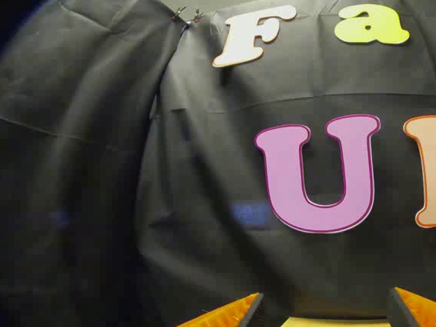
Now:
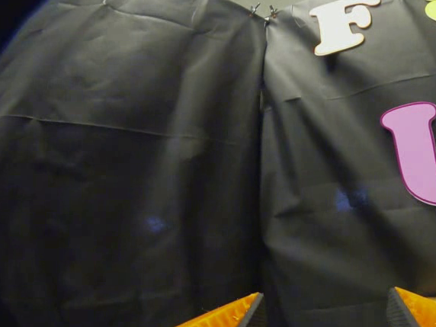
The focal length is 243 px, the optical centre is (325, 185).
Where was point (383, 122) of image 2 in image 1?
[257, 141]
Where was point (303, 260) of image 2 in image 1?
[173, 273]
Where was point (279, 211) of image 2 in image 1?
[152, 221]
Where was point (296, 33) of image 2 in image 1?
[206, 40]
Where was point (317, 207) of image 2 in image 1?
[188, 221]
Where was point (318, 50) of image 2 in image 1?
[216, 61]
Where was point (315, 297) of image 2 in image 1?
[187, 311]
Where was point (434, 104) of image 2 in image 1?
[307, 128]
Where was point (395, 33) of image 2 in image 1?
[295, 49]
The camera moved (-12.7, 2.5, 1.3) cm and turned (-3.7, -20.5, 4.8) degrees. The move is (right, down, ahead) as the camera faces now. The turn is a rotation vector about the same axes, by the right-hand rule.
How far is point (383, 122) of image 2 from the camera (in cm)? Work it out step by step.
Match in image 1: (257, 141)
Lens distortion: too large to triangulate
Depth ≈ 65.2 cm
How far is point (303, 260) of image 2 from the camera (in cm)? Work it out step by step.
Match in image 1: (173, 273)
Lens distortion: too large to triangulate
Depth ≈ 70.0 cm
